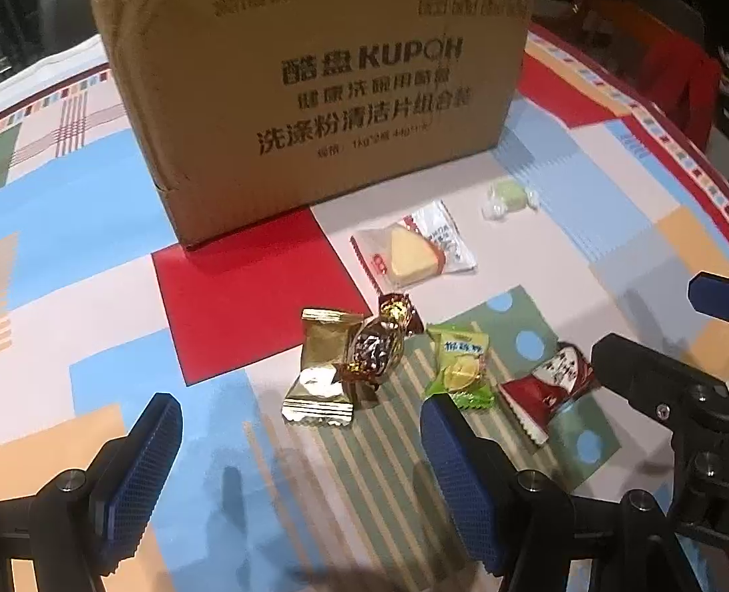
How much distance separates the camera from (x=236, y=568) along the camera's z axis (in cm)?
13.3

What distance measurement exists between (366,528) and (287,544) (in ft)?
0.107

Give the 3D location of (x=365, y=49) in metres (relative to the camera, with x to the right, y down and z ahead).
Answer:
(0.004, -0.113, 0.164)

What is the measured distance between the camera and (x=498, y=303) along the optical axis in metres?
0.212

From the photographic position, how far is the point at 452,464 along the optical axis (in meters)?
0.095

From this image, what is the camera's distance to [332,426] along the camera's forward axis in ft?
0.561

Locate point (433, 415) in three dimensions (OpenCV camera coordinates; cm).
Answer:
(2.0, 3.3, 11.0)

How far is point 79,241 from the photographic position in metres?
0.211

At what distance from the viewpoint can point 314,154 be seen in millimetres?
202

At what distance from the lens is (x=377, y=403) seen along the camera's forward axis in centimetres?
17.8

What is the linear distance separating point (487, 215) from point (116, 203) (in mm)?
239

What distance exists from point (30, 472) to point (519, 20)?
1.172 ft

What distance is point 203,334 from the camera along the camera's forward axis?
0.188 m

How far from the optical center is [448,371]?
0.174 metres

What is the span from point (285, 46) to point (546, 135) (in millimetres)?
248

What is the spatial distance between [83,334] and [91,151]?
174 millimetres

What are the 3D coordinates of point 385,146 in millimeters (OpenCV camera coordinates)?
(14, -85, 223)

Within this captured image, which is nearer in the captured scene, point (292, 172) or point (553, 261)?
point (292, 172)

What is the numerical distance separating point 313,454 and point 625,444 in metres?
0.160

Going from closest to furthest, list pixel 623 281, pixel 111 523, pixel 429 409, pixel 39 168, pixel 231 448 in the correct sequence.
pixel 111 523 < pixel 429 409 < pixel 231 448 < pixel 623 281 < pixel 39 168

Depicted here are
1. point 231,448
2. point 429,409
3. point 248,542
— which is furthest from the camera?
point 231,448

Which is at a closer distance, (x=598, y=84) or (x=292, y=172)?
(x=292, y=172)

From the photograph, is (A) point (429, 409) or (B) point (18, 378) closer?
(A) point (429, 409)
